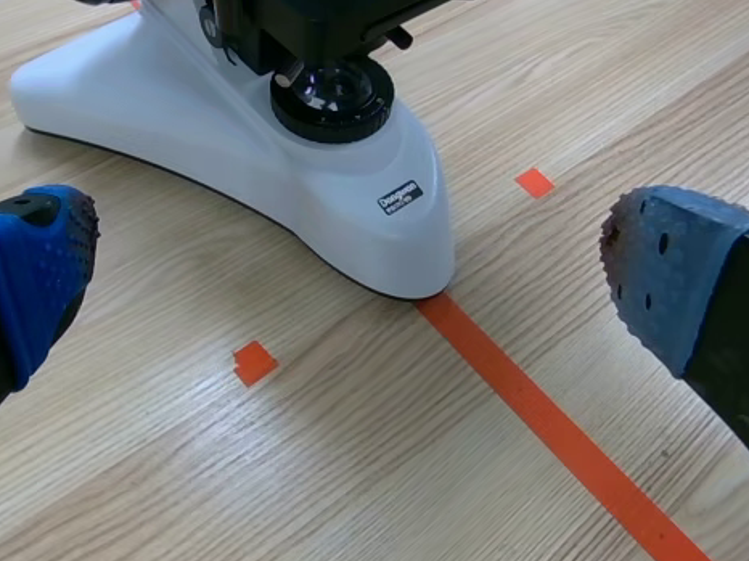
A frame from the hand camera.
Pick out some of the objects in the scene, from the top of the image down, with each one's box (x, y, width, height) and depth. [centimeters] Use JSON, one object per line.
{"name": "small orange tape square", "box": [516, 169, 39, 29], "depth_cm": 40.5}
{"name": "small orange tape square", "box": [235, 341, 43, 46], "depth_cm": 32.5}

